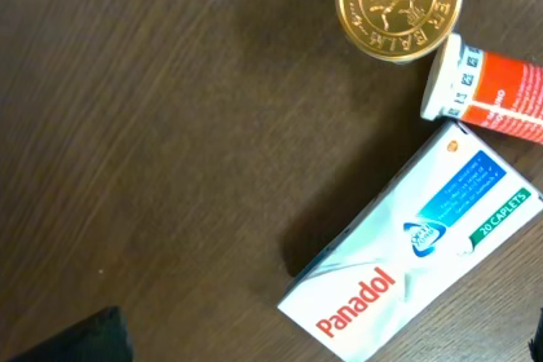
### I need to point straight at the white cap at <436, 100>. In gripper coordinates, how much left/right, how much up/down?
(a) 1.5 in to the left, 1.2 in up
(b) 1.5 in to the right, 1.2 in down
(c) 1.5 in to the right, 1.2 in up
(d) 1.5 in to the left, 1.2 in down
c

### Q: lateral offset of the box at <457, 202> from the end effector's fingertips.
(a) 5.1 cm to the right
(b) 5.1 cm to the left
a

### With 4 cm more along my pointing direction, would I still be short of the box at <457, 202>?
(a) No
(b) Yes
b

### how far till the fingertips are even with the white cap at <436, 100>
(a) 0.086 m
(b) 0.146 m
a

